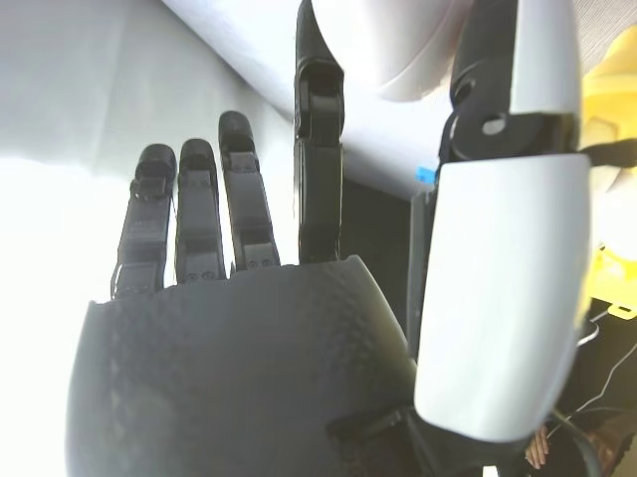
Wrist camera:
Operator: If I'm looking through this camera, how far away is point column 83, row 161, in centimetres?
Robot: 23.0
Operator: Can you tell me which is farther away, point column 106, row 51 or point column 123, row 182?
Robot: point column 123, row 182
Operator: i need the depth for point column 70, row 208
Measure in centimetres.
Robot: 23.5
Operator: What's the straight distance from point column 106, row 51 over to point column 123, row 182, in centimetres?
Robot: 9.7
